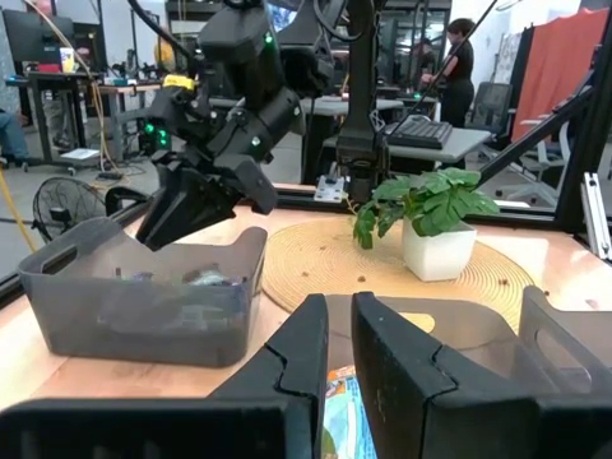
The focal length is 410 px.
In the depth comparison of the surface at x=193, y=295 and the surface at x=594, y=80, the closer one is the surface at x=193, y=295.
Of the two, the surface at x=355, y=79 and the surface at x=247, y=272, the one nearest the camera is the surface at x=247, y=272.
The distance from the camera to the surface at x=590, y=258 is 62.6 centimetres.
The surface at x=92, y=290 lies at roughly 32.2 centimetres from the camera.
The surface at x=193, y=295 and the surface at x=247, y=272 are 12.7 centimetres apart.
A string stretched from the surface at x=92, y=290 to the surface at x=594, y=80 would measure 76.4 centimetres.
